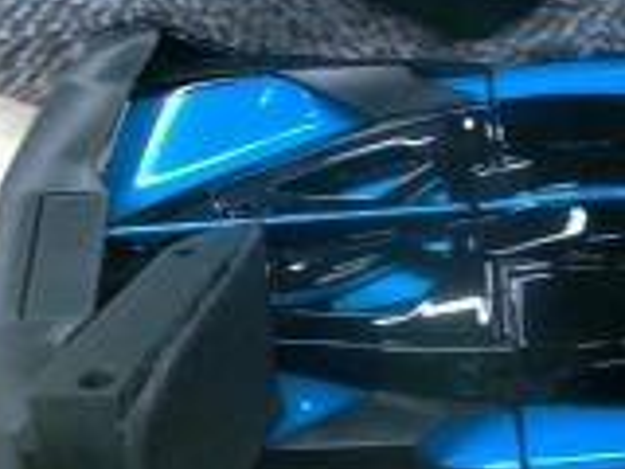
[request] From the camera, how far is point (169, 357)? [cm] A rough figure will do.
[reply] 7 cm.
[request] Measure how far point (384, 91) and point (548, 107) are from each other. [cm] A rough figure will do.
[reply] 2 cm.
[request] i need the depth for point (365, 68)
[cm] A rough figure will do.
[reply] 11 cm.
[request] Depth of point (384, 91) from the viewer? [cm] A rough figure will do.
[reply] 11 cm.
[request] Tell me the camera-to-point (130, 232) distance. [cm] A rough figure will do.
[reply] 10 cm.
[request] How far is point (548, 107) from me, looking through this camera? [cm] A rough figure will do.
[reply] 10 cm.
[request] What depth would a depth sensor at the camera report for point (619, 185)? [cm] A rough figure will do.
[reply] 10 cm.
